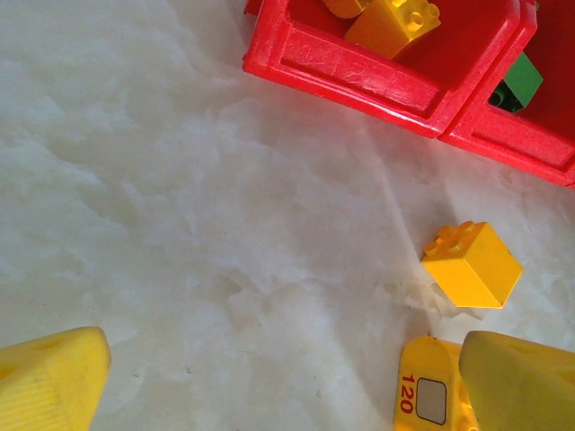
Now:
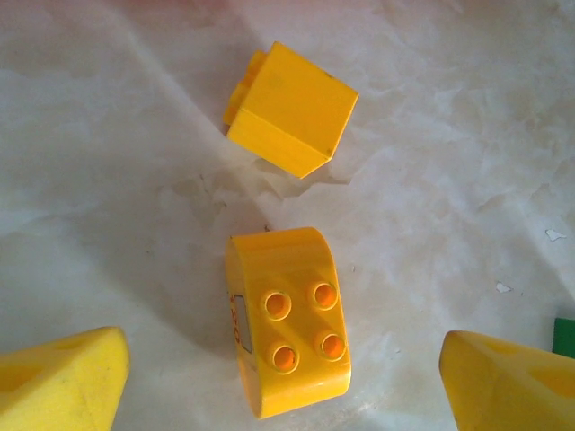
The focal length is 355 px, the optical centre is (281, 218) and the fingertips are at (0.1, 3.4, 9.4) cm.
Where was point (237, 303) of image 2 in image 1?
[423, 384]
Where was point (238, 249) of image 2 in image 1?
[448, 349]
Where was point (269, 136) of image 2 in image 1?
[464, 278]
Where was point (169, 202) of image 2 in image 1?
[380, 294]
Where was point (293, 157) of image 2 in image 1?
[468, 294]
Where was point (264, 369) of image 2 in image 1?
out of view
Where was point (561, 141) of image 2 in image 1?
out of view
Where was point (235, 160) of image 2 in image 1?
[422, 279]
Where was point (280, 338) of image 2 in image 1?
[468, 421]
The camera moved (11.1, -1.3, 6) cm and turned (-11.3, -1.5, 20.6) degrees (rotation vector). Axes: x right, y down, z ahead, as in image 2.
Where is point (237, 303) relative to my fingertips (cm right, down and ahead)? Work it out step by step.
Same point in image 1: (423, 384)
Lens distortion: small
Without the rotation = (423, 384) rotated by (11.3, 1.5, -20.6) degrees = (461, 250)
Disparity in x = 461 - 237 = 224 px
Pixels from centre = 461 - 281 = 180 px
Depth = (focal length * move right - pixels from centre * move ahead) / disparity = (355 * 11.1 - 180 * 6) / 224 = (3940.5 - 1080) / 224 = 2860.5 / 224 = 12.8 cm
Right of the camera = (x - centre x) * depth / focal length = (237 - 281) * 12.8 / 355 = -1.6 cm
Down from the camera = (y - centre y) * depth / focal length = (303 - 218) * 12.8 / 355 = 3.1 cm
Offset = (right, down, depth) - fingertips = (-1.6, 3.1, 12.8) - (0.1, 3.4, 9.4) = (-1.7, -0.3, 3.4) cm
Would closing now pinch that exact spot? no
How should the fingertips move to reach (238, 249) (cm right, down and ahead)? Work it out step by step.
Same point in image 1: (448, 349)
Lens distortion: small
Without the rotation = (448, 349) rotated by (11.3, 1.5, -20.6) degrees = (476, 211)
Disparity in x = 476 - 238 = 238 px
Pixels from centre = 476 - 281 = 195 px
Depth = (focal length * move right - pixels from centre * move ahead) / disparity = (355 * 11.1 - 195 * 6) / 238 = (3940.5 - 1170) / 238 = 2770.5 / 238 = 11.6 cm
Right of the camera = (x - centre x) * depth / focal length = (238 - 281) * 11.6 / 355 = -1.4 cm
Down from the camera = (y - centre y) * depth / focal length = (249 - 218) * 11.6 / 355 = 1.0 cm
Offset = (right, down, depth) - fingertips = (-1.4, 1.0, 11.6) - (0.1, 3.4, 9.4) = (-1.5, -2.4, 2.2) cm
Would closing now pinch that exact spot? no
